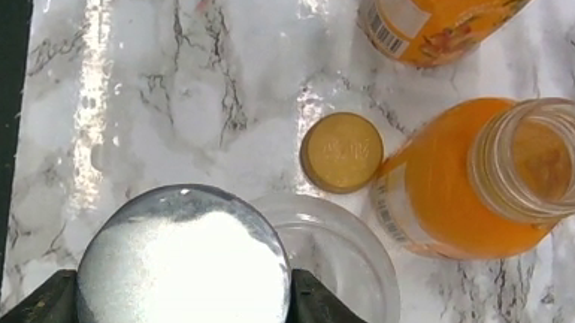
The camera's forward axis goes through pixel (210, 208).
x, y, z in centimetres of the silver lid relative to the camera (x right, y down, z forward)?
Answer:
(-0.6, 1.5, 13.3)
